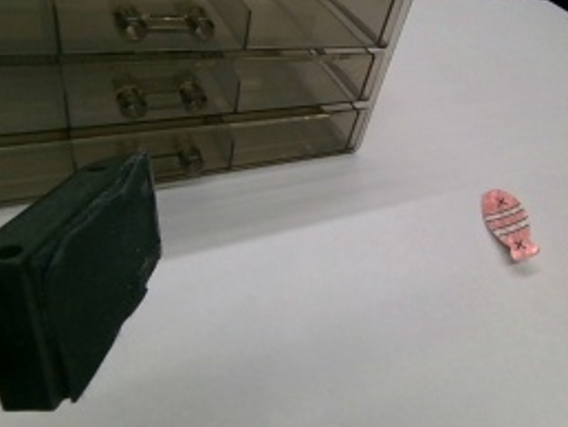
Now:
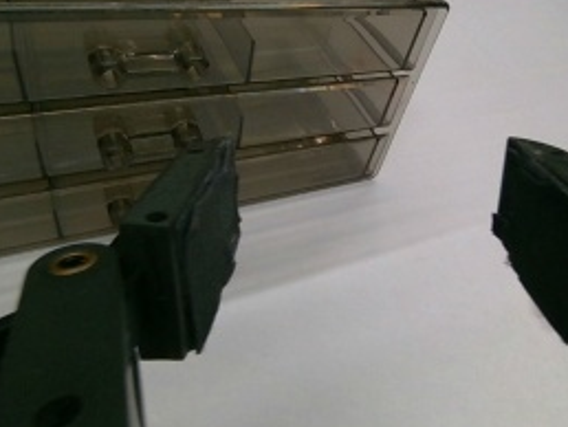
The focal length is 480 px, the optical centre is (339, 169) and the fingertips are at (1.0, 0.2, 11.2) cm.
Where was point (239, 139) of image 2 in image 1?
[236, 103]
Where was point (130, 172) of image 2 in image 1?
[141, 128]
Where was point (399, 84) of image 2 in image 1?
[375, 60]
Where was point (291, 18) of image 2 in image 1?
out of view
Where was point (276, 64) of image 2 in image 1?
[269, 34]
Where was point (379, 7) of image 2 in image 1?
out of view
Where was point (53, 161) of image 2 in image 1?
[77, 112]
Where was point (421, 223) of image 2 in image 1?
[400, 189]
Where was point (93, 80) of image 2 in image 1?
[117, 33]
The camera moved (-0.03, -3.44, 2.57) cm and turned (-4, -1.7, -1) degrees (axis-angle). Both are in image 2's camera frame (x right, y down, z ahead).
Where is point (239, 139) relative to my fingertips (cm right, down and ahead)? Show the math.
Same point in image 1: (236, 103)
Lens distortion: small
With the camera's turn undone = (236, 103) rotated by (4, 1.7, 1) degrees = (251, 67)
Parallax in y = 67 - 139 = -72 px
Pixels from centre = 67 - 169 = -102 px
Depth = (focal length * move down - pixels from centre * move ahead) / parallax = (480 * (-3.44) - (-102) * 2.57) / (-72) = (-1651.2 - (-262.14)) / (-72) = -1389.06 / (-72) = 19.3 cm
Right of the camera = (x - centre x) * depth / focal length = (239 - 339) * 19.3 / 480 = -4.0 cm
Down from the camera = (y - centre y) * depth / focal length = (139 - 169) * 19.3 / 480 = -1.2 cm
Offset = (right, down, depth) - fingertips = (-4.0, -1.2, 19.3) - (1.0, 0.2, 11.2) = (-5.0, -1.4, 8.1) cm
Between the fingers? no
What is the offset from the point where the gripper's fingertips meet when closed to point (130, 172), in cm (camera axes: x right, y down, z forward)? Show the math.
Same point in image 1: (141, 128)
Lens distortion: small
With the camera's turn undone = (141, 128) rotated by (4, 1.7, 1) degrees = (157, 91)
Parallax in y = 91 - 172 = -81 px
Pixels from centre = 91 - 169 = -78 px
Depth = (focal length * move down - pixels from centre * move ahead) / parallax = (480 * (-3.44) - (-78) * 2.57) / (-81) = (-1651.2 - (-200.46)) / (-81) = -1450.74 / (-81) = 17.9 cm
Right of the camera = (x - centre x) * depth / focal length = (130 - 339) * 17.9 / 480 = -7.8 cm
Down from the camera = (y - centre y) * depth / focal length = (172 - 169) * 17.9 / 480 = 0.1 cm
Offset = (right, down, depth) - fingertips = (-7.8, 0.1, 17.9) - (1.0, 0.2, 11.2) = (-8.8, -0.1, 6.7) cm
Between the fingers? no
